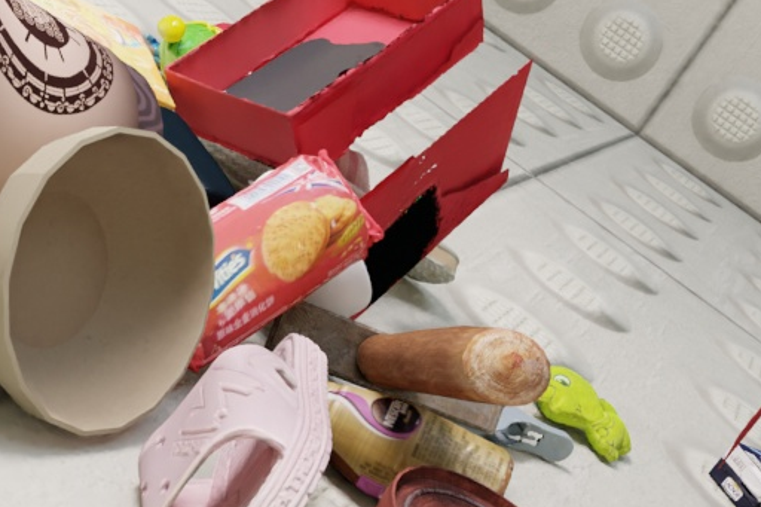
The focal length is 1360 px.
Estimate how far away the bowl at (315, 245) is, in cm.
91.9
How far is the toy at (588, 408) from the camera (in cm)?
108.0
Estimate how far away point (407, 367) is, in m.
0.73
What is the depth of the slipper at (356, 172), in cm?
110.8
